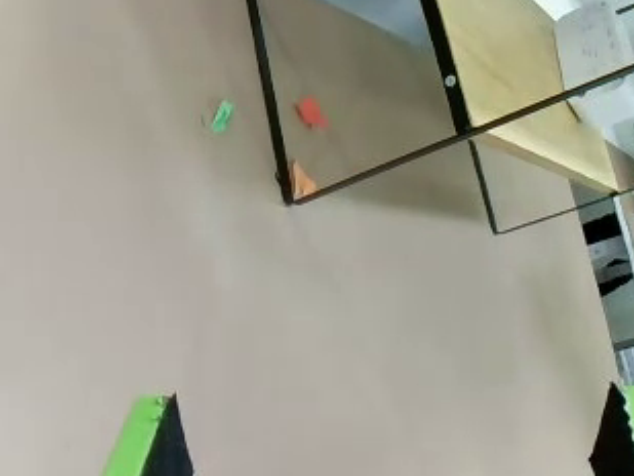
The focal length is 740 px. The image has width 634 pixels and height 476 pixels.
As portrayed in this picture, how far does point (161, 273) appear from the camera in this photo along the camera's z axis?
44.0 centimetres

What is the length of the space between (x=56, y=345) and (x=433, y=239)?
46.0 centimetres

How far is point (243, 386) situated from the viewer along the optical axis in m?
0.469

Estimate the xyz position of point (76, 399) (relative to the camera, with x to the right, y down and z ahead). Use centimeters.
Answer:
(-12.4, 8.4, 36.7)

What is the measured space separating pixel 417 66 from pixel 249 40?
0.311 m

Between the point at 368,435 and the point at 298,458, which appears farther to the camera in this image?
the point at 368,435

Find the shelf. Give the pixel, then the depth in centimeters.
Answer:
(507, 35), 59.1 centimeters

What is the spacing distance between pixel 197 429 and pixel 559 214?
79.7 cm

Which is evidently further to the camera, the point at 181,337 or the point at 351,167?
the point at 351,167

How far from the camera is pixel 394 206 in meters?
0.697

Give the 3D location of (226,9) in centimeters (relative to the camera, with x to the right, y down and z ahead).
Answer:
(-7.2, -18.2, 57.1)

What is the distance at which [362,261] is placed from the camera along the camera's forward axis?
625mm

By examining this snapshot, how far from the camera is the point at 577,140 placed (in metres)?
0.670

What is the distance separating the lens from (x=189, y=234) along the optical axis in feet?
1.542

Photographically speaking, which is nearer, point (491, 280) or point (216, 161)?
point (216, 161)

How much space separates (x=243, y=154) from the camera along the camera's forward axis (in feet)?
1.762

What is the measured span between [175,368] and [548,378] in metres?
0.614

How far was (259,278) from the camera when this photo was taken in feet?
1.681
